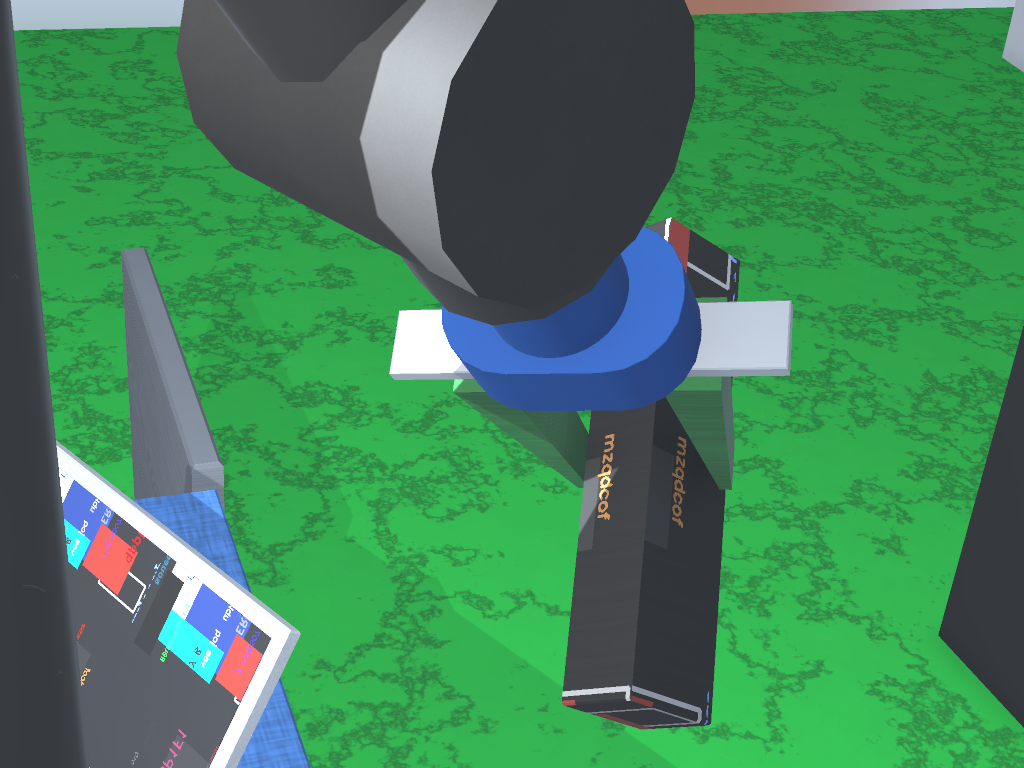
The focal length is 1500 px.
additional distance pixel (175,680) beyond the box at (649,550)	8.7 inches
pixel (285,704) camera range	36.9 inches
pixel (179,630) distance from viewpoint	30.4 inches
